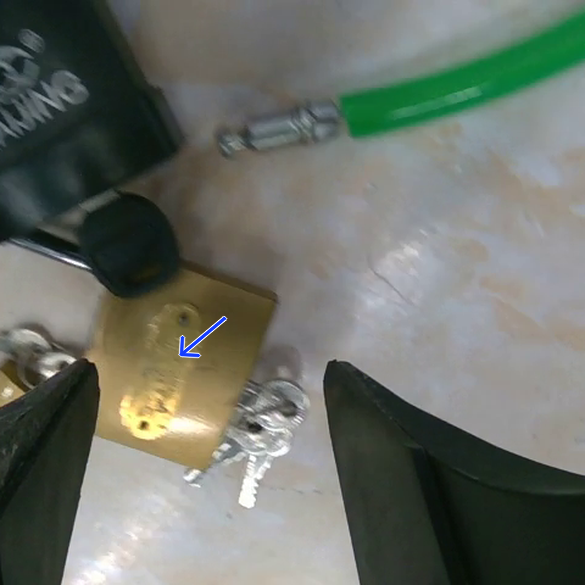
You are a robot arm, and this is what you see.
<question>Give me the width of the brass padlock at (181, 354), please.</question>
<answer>4.6 cm.</answer>
